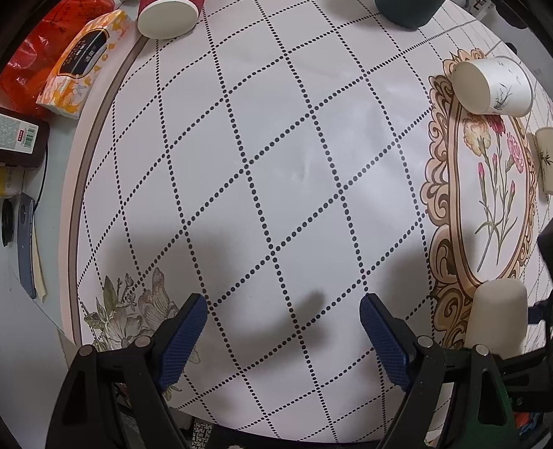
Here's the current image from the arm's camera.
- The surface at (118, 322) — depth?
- 23.6 cm from the camera.
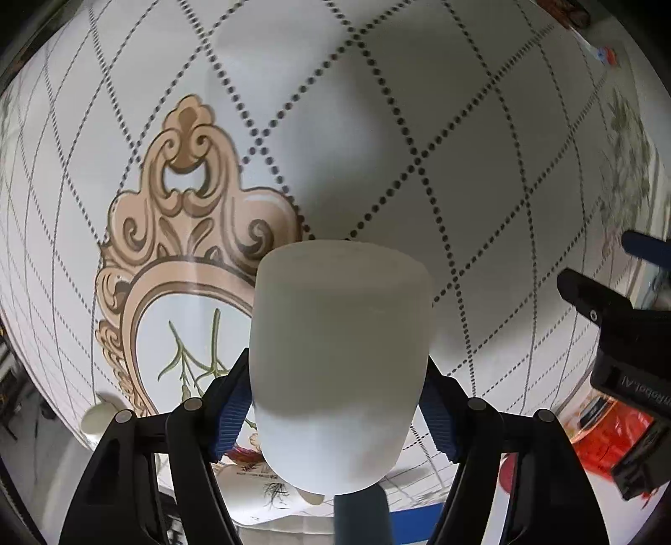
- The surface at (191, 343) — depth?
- 15.6 cm from the camera.
